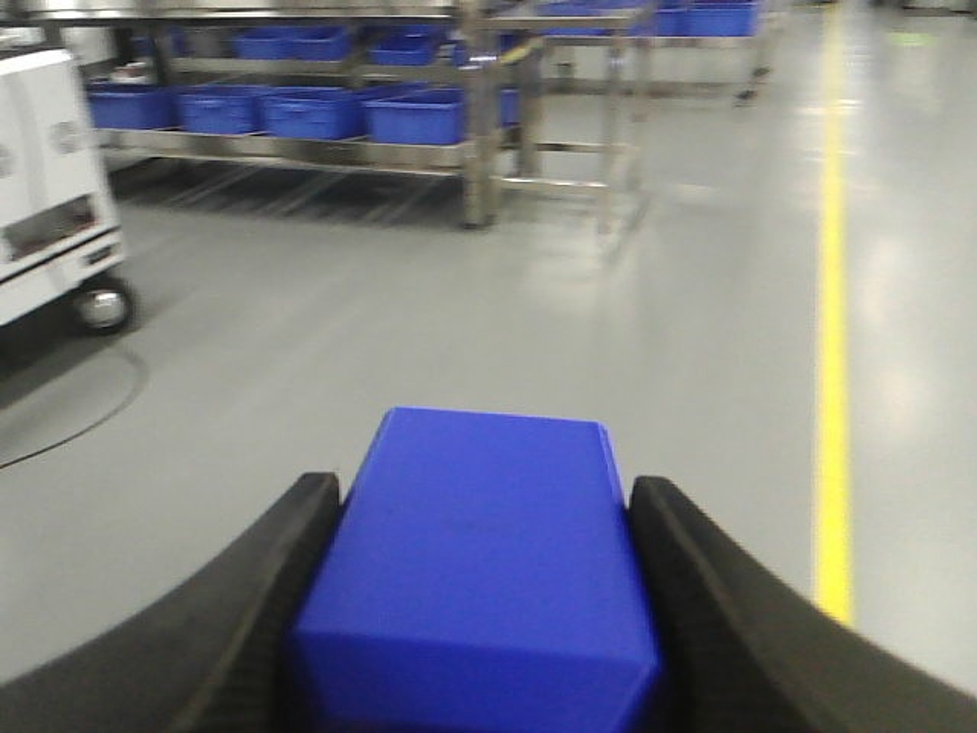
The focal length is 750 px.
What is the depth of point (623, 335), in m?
2.233
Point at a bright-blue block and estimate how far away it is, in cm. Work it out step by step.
Position in the image: (477, 602)
Edge pixels: (321, 568), (636, 573)
Apparent size = sqrt((636 - 321)**2 + (573 - 568)**2) = 315 px
True size ~ 4.1 cm
Depth = focal length * true size / apparent size = 750 * 4.1 / 315 = 9.8 cm
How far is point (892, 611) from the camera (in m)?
1.323
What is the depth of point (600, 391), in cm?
197.0
